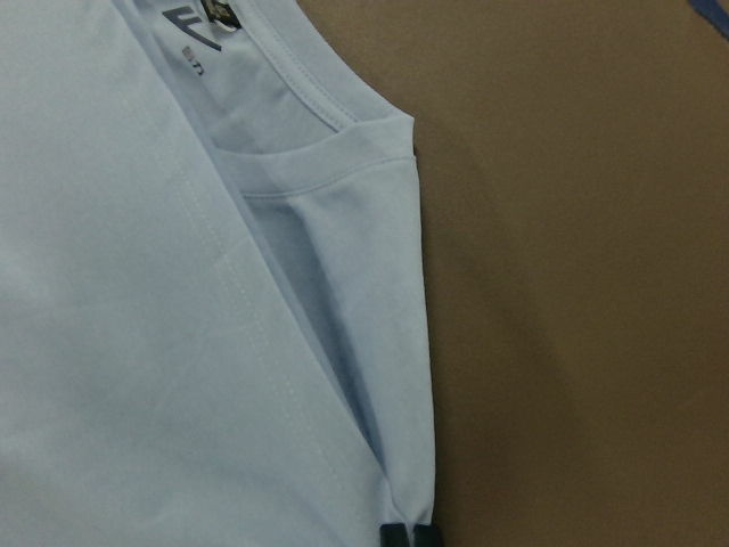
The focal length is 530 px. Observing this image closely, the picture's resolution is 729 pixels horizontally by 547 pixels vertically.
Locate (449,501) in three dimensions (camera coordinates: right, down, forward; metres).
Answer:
(0.030, 0.083, 0.189)

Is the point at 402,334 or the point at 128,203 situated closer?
the point at 402,334

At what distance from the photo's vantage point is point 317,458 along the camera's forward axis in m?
0.18

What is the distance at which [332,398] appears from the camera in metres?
0.18

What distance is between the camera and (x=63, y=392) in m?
0.20

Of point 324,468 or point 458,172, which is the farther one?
point 458,172

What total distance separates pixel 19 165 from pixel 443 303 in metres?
0.18

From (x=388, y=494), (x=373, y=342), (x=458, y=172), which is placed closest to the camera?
(x=388, y=494)

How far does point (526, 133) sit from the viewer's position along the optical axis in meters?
0.21

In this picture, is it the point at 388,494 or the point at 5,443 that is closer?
the point at 388,494

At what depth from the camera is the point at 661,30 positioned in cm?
21.3

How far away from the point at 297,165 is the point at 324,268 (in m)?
0.04

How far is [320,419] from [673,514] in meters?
0.13

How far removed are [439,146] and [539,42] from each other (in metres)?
0.06

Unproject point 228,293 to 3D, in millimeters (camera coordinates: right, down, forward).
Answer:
(-52, 8, 199)

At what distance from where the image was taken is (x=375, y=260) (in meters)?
0.20

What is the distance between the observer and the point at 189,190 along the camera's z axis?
210mm

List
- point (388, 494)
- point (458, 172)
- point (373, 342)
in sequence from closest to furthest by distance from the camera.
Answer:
1. point (388, 494)
2. point (373, 342)
3. point (458, 172)

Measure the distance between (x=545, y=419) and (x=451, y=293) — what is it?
0.06 metres

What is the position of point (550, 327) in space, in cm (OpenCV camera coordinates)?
(6.9, 2.1, 19.7)

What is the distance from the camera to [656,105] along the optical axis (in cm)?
20.8

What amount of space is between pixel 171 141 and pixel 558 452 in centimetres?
19.2

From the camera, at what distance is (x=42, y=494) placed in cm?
18.9
